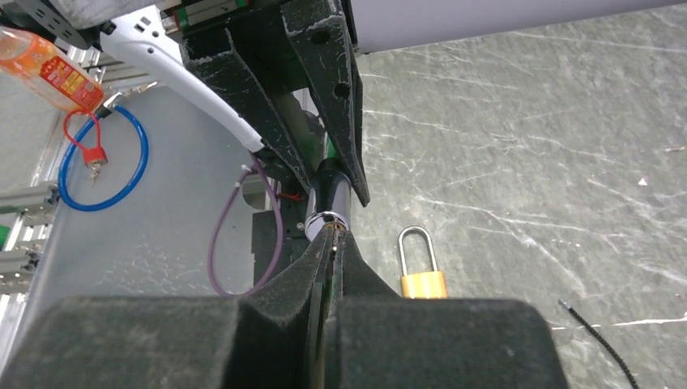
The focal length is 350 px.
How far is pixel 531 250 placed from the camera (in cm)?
47.2

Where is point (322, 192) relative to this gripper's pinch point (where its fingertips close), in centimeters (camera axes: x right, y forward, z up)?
(-0.7, 2.2, 1.9)

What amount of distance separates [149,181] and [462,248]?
1.756 ft

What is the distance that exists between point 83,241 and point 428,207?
1.878ft

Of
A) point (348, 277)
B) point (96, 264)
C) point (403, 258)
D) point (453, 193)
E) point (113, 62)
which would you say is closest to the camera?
point (348, 277)

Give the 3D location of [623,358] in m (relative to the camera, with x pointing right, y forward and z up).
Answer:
(0.318, 0.405, -0.193)

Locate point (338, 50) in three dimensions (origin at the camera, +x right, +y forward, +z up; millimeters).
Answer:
(-5, 139, 56)

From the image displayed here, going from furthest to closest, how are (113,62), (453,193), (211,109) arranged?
(113,62)
(453,193)
(211,109)

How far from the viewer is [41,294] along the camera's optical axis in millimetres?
561

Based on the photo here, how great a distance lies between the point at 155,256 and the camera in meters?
0.55

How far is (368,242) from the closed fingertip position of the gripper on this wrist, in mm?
368

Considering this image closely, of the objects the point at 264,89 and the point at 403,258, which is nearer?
the point at 264,89

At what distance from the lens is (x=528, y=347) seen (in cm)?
3.0

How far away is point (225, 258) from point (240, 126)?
0.22 meters

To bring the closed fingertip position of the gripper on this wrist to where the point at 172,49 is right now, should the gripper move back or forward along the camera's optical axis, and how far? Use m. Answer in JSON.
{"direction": "forward", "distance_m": 0.217}

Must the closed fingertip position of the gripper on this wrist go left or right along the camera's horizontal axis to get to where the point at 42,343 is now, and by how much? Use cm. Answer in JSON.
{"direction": "left", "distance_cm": 2.1}

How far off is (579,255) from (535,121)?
0.709 ft

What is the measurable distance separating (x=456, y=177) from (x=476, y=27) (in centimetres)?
32.0

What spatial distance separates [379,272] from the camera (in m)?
0.49

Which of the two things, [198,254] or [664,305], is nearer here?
[664,305]

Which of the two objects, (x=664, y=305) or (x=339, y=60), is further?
(x=664, y=305)

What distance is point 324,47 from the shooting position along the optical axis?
0.445 feet

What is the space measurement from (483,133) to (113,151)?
2.192ft

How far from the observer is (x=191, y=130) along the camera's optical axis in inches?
25.64

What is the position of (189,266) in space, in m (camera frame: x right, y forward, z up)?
(-0.246, 0.536, -0.112)

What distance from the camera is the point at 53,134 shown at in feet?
2.33

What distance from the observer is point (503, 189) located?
1.685ft
